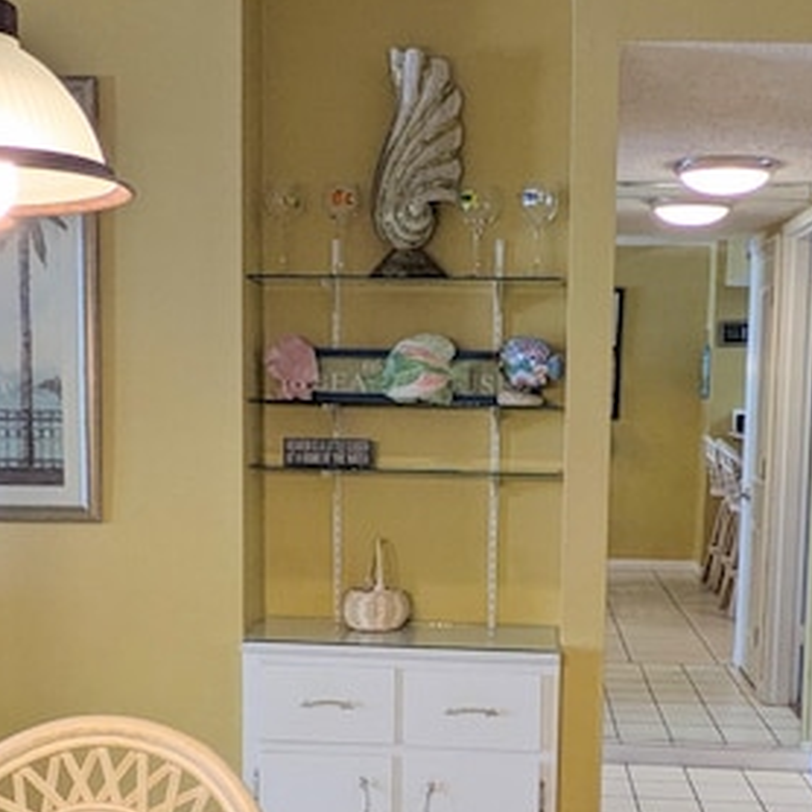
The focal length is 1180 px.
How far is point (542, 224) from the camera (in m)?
2.84
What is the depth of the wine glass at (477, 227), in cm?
287.0
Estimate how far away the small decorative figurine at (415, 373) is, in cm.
280.7
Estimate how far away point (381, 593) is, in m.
2.83
